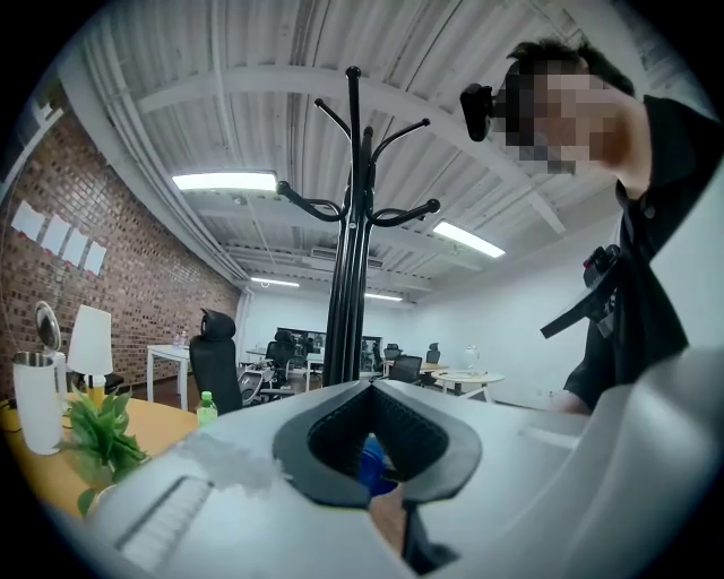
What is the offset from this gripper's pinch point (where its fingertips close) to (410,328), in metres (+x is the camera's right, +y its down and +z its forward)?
(1.236, 0.943, 4.988)

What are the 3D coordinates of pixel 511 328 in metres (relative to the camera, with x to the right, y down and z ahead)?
(2.444, 0.558, 2.410)

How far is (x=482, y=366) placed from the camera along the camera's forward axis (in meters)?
2.81

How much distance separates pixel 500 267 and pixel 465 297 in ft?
3.30

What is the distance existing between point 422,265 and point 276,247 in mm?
3253

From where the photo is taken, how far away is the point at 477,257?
3.06 m

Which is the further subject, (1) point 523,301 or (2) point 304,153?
(1) point 523,301

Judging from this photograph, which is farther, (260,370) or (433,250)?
(433,250)

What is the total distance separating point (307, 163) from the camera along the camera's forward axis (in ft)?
5.10

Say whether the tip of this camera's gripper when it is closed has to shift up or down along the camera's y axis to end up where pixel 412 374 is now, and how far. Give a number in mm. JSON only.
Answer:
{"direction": "down", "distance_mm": 1112}

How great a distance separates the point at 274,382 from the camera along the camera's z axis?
1.89 meters

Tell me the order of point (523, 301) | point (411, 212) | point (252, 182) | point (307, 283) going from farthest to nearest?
point (307, 283), point (523, 301), point (252, 182), point (411, 212)

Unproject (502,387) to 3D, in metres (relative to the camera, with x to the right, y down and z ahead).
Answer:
(2.336, 1.603, 2.329)

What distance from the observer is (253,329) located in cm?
417.9

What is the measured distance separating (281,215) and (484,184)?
2.65 m

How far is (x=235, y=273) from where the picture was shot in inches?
146.51

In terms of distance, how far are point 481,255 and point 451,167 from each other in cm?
218.3

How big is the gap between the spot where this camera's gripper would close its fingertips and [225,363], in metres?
1.15

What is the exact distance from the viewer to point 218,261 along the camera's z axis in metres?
3.06

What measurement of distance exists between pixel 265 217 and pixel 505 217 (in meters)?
3.48

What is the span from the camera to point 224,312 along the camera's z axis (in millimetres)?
3594

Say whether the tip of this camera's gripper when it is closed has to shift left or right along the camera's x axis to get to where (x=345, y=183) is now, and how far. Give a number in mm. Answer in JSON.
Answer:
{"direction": "left", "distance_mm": 297}

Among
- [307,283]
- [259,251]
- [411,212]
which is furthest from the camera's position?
[307,283]

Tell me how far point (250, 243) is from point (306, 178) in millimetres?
2176

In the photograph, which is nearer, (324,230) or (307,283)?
(324,230)

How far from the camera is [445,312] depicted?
398.9 cm

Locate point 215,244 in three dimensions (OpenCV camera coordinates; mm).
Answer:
(-2752, -919, 2383)
